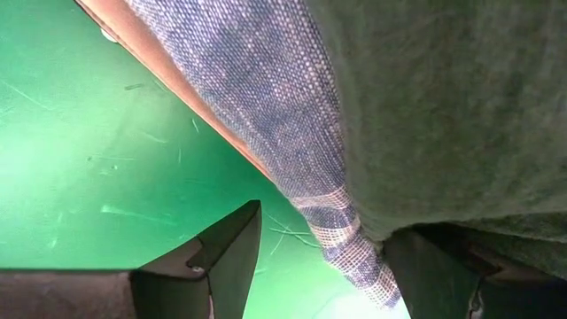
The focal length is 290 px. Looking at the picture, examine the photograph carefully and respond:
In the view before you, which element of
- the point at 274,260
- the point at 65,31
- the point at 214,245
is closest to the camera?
the point at 214,245

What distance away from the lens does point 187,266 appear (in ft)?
0.192

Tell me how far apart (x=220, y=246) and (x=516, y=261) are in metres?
0.066

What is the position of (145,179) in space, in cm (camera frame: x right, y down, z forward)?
(-5.6, 0.7, 11.5)

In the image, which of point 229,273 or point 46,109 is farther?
point 46,109

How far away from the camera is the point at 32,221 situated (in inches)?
4.25

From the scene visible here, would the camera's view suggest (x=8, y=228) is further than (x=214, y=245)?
Yes

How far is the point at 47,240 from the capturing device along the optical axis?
111mm

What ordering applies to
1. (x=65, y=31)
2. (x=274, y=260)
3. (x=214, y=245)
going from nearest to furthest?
(x=214, y=245), (x=65, y=31), (x=274, y=260)

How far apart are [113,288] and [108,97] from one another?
93mm

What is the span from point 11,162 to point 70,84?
0.035 m

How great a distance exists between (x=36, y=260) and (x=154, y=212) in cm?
4.8

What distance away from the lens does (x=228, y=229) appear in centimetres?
7.8

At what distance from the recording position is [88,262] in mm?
115

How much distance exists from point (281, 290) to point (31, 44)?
137mm

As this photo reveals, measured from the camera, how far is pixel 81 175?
0.360 ft

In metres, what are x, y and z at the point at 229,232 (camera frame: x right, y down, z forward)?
(-0.015, 0.019, 0.076)

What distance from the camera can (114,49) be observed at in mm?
104

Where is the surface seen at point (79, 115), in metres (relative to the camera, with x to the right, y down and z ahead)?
(-0.077, -0.017, 0.105)

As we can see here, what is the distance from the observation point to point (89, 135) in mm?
108

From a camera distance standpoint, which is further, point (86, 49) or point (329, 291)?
point (329, 291)

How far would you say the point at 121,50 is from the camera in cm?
10.4
